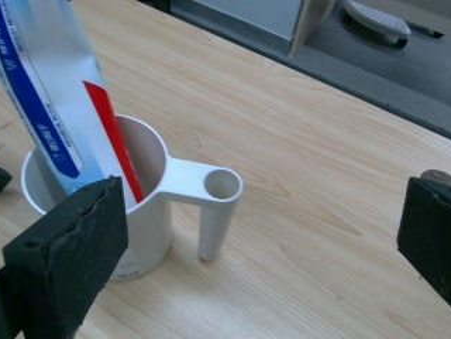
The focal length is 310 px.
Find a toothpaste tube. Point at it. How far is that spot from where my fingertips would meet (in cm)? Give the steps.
Where the fingertips would meet: pixel (260, 187), depth ≈ 11.2 cm
Toothpaste tube: pixel (35, 47), depth ≈ 13.5 cm
Forward = object depth − fingertip depth = 13.5 − 11.2 = 2.3 cm
Right of the fingertips ≈ -9.8 cm
Down from the fingertips ≈ -6.1 cm
Total distance = √(forward² + right² + down²) = √(2.3² + (-9.8)² + (-6.1)²) = 11.8 cm
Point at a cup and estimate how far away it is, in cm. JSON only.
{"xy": [179, 180], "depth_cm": 16.2}
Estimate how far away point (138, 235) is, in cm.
17.0
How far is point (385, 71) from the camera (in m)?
1.539
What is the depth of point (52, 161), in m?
0.164
